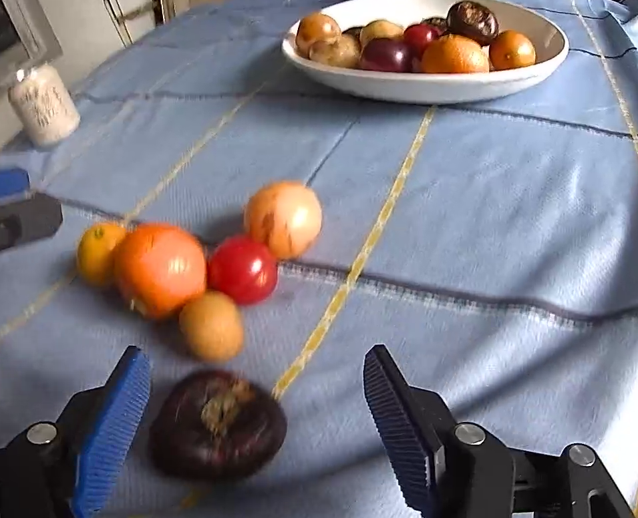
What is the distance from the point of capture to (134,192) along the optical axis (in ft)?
0.895

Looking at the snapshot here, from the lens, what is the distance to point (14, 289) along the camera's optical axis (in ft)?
0.721

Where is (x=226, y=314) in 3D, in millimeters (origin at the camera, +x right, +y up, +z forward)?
(-36, -22, 159)

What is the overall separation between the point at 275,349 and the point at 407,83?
0.181 m

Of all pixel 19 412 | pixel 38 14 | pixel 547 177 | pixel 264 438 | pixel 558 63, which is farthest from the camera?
pixel 38 14

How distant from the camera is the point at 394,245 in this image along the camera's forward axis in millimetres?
199

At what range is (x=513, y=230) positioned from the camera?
0.192m

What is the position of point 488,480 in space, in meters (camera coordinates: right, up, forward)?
(0.033, -0.041, 0.064)

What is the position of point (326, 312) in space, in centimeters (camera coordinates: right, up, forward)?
(0.3, -2.3, 18.0)

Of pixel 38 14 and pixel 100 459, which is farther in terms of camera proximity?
pixel 38 14

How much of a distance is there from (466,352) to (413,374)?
23 millimetres

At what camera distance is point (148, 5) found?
1396mm

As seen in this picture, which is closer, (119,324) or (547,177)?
(119,324)

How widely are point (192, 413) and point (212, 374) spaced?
18 millimetres

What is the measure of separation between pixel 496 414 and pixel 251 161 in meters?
0.214

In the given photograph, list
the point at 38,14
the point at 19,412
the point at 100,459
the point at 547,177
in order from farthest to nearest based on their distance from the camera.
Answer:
1. the point at 38,14
2. the point at 547,177
3. the point at 19,412
4. the point at 100,459

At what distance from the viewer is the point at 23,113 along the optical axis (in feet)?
1.113

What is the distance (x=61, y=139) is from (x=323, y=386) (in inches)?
16.05

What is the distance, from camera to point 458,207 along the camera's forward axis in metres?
0.209

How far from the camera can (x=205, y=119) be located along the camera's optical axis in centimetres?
32.8

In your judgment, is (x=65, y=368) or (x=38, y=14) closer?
(x=65, y=368)

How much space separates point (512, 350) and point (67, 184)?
0.349 meters

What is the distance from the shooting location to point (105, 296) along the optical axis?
0.665 feet
